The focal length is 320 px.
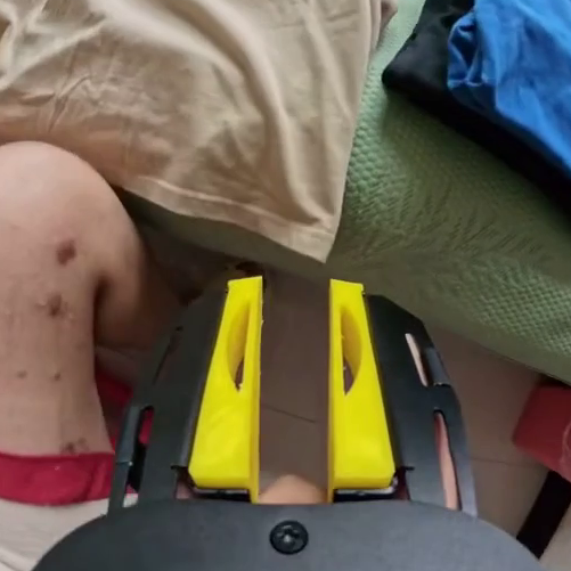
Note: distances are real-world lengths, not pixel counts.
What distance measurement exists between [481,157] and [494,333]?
17.8 centimetres

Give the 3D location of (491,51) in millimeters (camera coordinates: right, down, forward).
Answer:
(131, -153, 148)

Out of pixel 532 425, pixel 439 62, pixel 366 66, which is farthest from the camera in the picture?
pixel 532 425

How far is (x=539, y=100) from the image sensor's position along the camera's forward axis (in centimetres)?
17.4

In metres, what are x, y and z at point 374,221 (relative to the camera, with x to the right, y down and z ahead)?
(0.073, -0.053, 0.255)

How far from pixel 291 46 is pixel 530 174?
24.1cm

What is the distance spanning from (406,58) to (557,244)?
225mm

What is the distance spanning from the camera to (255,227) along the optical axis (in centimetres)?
26.2

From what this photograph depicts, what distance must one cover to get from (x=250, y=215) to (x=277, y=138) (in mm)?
66

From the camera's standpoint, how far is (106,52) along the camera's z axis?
0.239 metres

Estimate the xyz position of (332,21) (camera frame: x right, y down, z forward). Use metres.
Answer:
(0.038, -0.232, 0.223)

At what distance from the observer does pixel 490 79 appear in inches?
5.95

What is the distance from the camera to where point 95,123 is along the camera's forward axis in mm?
244

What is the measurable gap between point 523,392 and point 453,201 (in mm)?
905

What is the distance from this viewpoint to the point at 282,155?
23.6cm

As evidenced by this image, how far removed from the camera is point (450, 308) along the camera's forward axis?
28.3 cm

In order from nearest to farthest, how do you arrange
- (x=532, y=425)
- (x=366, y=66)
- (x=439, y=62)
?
(x=439, y=62) < (x=366, y=66) < (x=532, y=425)

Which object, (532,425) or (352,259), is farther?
(532,425)

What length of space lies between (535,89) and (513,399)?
940mm

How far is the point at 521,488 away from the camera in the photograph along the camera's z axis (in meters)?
0.764

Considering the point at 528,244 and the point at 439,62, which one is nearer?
the point at 439,62

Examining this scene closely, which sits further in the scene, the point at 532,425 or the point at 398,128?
the point at 532,425

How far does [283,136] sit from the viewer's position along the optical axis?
23.0 centimetres
